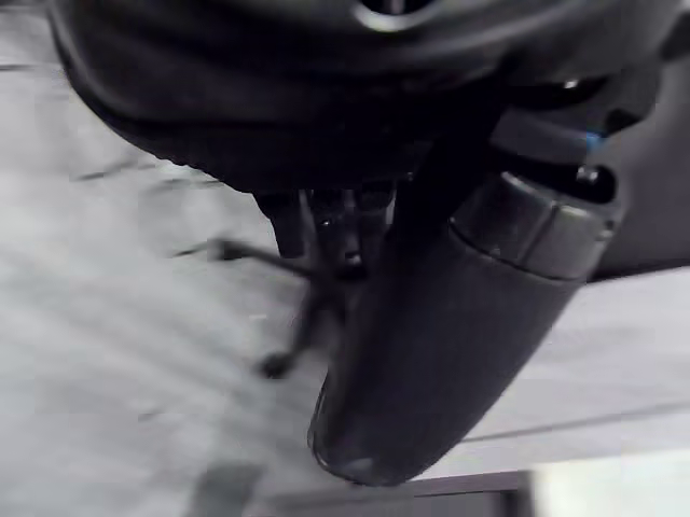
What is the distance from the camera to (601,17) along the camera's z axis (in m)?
0.042

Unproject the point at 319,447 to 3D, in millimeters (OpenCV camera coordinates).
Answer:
(-11, 49, 91)

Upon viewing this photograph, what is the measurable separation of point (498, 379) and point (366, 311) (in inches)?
1.16

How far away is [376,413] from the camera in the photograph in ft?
0.248

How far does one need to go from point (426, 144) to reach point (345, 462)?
0.267 ft

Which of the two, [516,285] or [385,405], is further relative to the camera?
[385,405]

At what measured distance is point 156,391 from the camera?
65.6 cm

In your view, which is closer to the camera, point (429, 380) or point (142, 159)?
point (429, 380)

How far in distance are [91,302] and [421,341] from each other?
2.545 ft

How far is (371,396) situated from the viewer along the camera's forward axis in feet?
0.242

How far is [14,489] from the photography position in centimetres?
46.5

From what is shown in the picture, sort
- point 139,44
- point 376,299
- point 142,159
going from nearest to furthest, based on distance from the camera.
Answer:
point 139,44
point 376,299
point 142,159

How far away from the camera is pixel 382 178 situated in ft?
0.240

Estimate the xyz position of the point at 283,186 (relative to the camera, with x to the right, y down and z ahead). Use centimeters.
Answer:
(-1.8, -2.0, 7.6)

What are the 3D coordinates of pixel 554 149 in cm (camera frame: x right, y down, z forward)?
(2.9, -1.8, 4.8)

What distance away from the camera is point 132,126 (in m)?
0.058

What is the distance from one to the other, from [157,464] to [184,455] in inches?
1.96

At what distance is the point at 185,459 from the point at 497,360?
78.5cm

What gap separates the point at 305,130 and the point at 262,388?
2.874 feet

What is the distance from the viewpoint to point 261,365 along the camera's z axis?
33.61 inches

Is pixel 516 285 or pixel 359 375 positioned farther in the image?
pixel 359 375

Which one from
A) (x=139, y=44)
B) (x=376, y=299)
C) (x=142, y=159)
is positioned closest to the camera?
(x=139, y=44)

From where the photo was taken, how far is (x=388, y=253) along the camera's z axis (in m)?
0.064
